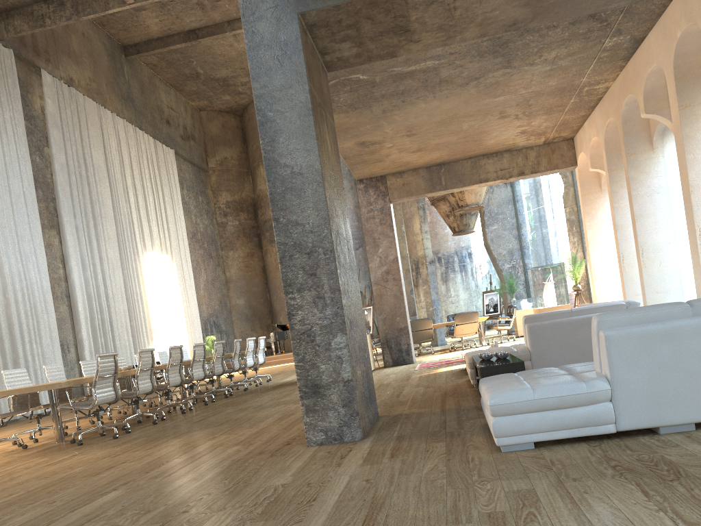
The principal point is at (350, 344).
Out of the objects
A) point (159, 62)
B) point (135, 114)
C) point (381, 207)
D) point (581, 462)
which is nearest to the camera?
point (581, 462)

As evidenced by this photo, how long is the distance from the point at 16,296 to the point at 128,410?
4.47 meters

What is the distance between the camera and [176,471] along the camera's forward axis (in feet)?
14.7

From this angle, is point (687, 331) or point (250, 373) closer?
point (687, 331)

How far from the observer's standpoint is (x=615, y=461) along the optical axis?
2.98m

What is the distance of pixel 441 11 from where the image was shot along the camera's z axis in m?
4.83

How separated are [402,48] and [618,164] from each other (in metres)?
5.78

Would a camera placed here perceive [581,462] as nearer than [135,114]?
Yes

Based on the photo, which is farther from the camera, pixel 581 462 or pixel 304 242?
pixel 304 242

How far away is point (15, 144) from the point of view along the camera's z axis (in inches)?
551

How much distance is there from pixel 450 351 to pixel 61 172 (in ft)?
36.1

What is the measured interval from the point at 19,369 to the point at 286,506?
6930 mm

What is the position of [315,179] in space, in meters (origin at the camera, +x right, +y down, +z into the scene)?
(-0.26, -1.25, 4.57)

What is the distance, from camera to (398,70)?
7.23 m

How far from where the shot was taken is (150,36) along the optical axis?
20061 millimetres

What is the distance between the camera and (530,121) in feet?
33.0

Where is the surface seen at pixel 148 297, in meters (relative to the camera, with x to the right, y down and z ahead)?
(-6.47, -1.50, 19.25)

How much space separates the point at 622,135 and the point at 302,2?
19.9 feet

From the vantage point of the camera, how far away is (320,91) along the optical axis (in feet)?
16.6

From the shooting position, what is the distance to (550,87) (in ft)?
28.2

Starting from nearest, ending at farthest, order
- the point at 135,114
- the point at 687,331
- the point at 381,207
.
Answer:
the point at 687,331, the point at 381,207, the point at 135,114

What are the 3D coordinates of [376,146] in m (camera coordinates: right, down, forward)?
(0.43, -3.33, 10.15)

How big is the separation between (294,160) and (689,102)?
4.93 m
